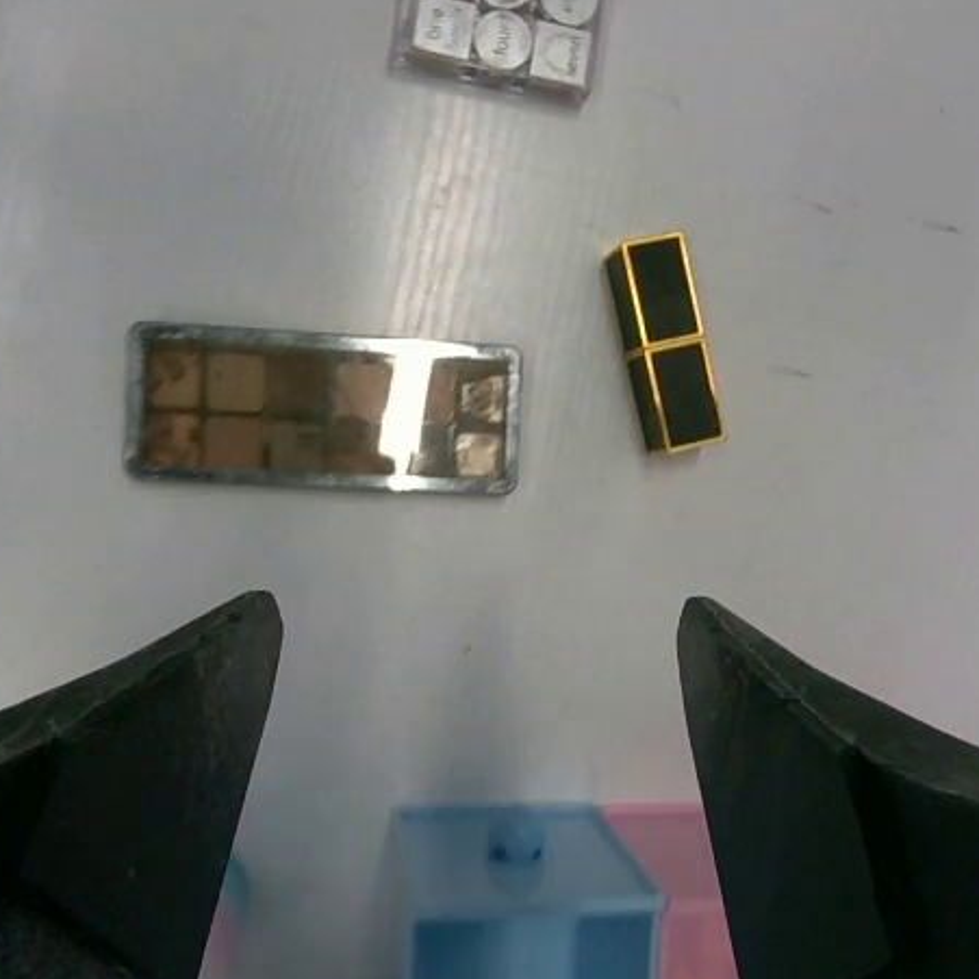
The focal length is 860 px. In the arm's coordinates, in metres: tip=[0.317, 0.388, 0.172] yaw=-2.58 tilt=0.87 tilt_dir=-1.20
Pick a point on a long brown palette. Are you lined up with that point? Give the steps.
Long brown palette: at (322, 409)
Where the gripper would land if it went straight down: (400, 551)
Offset right in the image ≈ -0.027 m
Offset up in the image ≈ 0.049 m
Image right, in the arm's axes = (cos(yaw), sin(yaw)) = (cos(-2.58), sin(-2.58)) = (-0.846, -0.533)
Image up, in the arm's axes = (-sin(yaw), cos(yaw)) = (0.533, -0.846)
Move = offset right × image right + offset up × image up = -0.027 × (-0.846, -0.533) + 0.049 × (0.533, -0.846) = (0.049, -0.027) m
New position = tip + move = (0.317, 0.388) + (0.049, -0.027) = (0.366, 0.361) m
Length of the move = √(0.049² + (-0.027)²) = 0.056 m
Lined up (within 0.02 m)? 0.056 ≥ 0.02, so no
